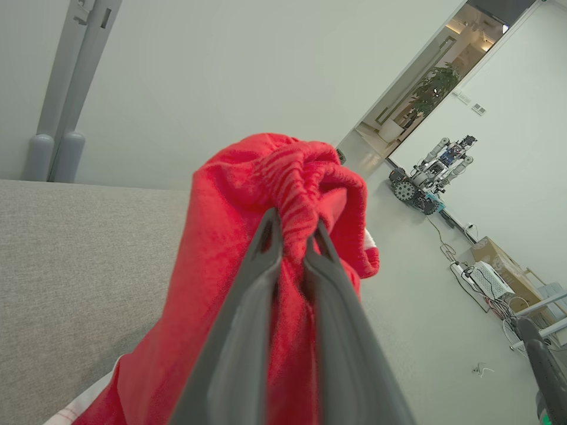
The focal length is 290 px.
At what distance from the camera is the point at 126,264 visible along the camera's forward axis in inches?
11.79

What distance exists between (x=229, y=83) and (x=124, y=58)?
9.16 inches

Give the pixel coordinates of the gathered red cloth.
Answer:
[287,177]

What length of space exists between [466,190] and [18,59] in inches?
151.45

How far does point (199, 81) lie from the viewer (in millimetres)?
618

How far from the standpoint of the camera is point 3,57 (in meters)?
0.39

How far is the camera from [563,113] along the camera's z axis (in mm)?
2784

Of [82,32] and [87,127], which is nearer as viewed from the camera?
[82,32]

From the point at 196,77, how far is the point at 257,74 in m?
0.16

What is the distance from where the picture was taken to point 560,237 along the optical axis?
2.82 m

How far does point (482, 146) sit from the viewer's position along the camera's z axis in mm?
3213

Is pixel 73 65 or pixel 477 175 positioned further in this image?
pixel 477 175

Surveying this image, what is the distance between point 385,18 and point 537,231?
10.712ft

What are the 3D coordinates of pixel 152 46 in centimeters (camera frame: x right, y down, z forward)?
(-23.9, -30.4, 50.7)

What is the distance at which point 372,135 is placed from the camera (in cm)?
453.7

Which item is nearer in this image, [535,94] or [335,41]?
[335,41]

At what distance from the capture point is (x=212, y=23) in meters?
0.54

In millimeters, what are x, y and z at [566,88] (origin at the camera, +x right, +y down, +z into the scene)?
(2864, -1257, 2757)
